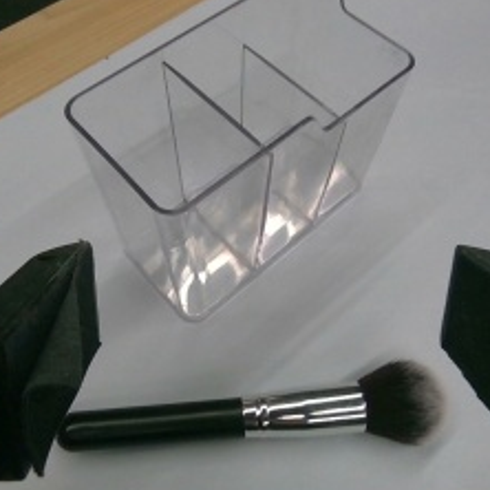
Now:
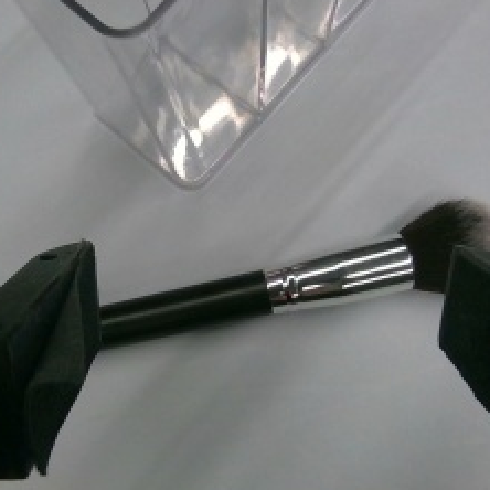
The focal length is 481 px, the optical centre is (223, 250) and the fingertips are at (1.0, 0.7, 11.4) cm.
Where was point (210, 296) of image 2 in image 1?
[195, 414]
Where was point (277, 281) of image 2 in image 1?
[251, 409]
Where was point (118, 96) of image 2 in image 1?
[148, 238]
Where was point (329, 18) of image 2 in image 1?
[317, 206]
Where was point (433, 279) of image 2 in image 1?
[381, 424]
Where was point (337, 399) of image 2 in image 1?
out of view
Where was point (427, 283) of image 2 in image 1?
[376, 428]
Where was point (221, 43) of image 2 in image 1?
[231, 205]
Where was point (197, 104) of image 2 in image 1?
[207, 247]
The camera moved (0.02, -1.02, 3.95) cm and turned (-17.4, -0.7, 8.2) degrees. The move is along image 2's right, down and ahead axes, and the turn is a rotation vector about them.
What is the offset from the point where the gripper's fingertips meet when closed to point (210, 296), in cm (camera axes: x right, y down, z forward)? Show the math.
Same point in image 1: (195, 414)
Lens distortion: small
With the camera's turn undone = (195, 414) rotated by (17.4, 0.7, -8.2) degrees = (215, 264)
Shift in y = 264 - 296 = -32 px
Pixels from centre = 264 - 250 = 14 px
Depth = (focal length × move down - pixels from centre × move ahead) / shift = (481 × (-1.02) - 14 × 3.95) / (-32) = (-490.62 - 55.3) / (-32) = -545.92 / (-32) = 17.1 cm
Right of the camera = (x - centre x) × depth / focal length = (210 - 223) × 17.1 / 481 = -0.5 cm
Down from the camera = (y - centre y) × depth / focal length = (296 - 250) × 17.1 / 481 = 1.6 cm
From the fingertips = (right, down, depth) - fingertips = (-0.5, 1.6, 17.1) - (1.0, 0.7, 11.4) = (-1.5, 0.9, 5.7) cm
Between the fingers? no
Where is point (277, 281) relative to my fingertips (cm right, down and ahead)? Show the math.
Same point in image 1: (251, 409)
Lens distortion: small
With the camera's turn undone = (251, 409) rotated by (17.4, 0.7, -8.2) degrees = (267, 252)
Shift in y = 252 - 281 = -29 px
Pixels from centre = 252 - 250 = 2 px
Depth = (focal length × move down - pixels from centre × move ahead) / shift = (481 × (-1.02) - 2 × 3.95) / (-29) = (-490.62 - 7.9) / (-29) = -498.52 / (-29) = 17.2 cm
Right of the camera = (x - centre x) × depth / focal length = (277 - 223) × 17.2 / 481 = 1.9 cm
Down from the camera = (y - centre y) × depth / focal length = (281 - 250) × 17.2 / 481 = 1.1 cm
From the fingertips = (right, down, depth) - fingertips = (1.9, 1.1, 17.2) - (1.0, 0.7, 11.4) = (0.9, 0.4, 5.8) cm
Between the fingers? no
